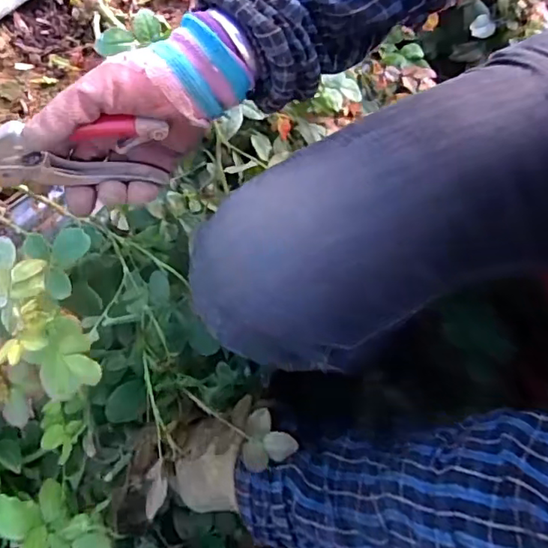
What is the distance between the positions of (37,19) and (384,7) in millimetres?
332

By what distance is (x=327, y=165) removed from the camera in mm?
343

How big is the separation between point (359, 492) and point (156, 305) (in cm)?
17.7

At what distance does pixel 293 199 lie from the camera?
329mm

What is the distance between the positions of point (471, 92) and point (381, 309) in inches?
6.55

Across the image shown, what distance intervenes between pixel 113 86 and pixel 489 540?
0.304 m

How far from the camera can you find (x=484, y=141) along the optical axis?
0.376 metres

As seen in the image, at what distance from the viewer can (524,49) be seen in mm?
454

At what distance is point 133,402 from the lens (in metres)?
0.462

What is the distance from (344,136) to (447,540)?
0.225 m

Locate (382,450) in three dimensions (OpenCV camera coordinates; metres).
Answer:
(0.061, 0.105, 0.414)

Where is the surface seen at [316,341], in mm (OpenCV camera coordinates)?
(19, 33, 336)

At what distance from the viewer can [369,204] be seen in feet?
1.087

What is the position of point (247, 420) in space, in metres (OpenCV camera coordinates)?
(-0.027, 0.103, 0.454)

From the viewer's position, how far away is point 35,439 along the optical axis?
462 mm

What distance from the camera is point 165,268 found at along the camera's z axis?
1.408ft

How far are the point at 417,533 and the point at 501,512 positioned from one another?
0.052 m

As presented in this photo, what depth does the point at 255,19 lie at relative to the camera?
302mm
